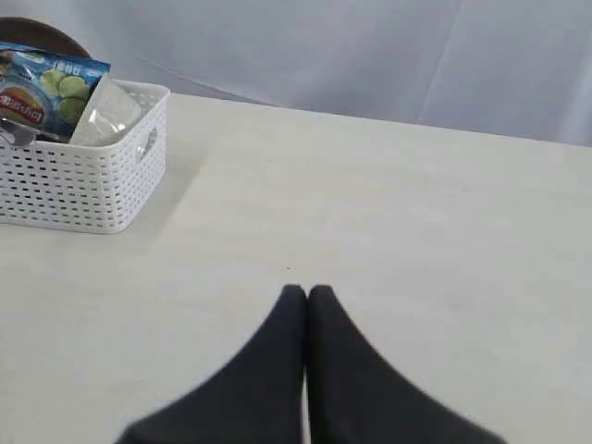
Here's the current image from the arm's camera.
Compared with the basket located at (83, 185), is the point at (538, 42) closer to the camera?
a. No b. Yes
a
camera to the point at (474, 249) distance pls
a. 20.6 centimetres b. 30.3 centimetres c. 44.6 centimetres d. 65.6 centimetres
c
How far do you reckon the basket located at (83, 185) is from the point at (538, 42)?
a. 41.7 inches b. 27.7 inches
b
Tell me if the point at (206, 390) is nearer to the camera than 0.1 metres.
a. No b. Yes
b
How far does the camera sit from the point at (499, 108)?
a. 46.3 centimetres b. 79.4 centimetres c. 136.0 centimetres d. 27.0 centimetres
b
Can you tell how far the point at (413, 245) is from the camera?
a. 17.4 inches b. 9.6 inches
a
